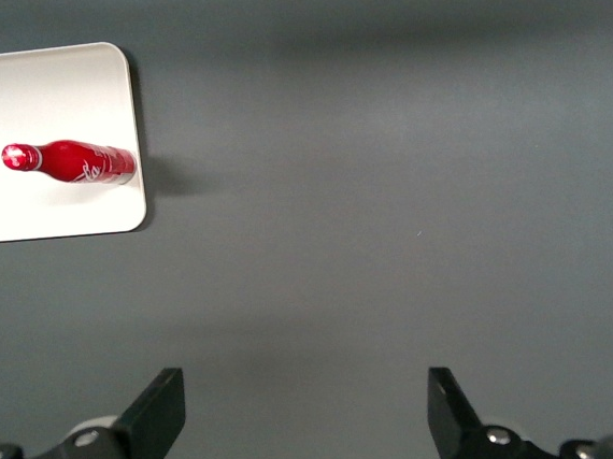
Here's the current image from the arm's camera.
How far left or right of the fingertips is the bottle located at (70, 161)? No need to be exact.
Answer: Left by 0.29 m
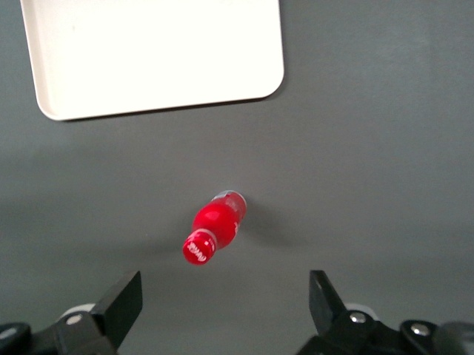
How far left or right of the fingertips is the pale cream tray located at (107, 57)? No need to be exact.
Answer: Left by 0.19 m
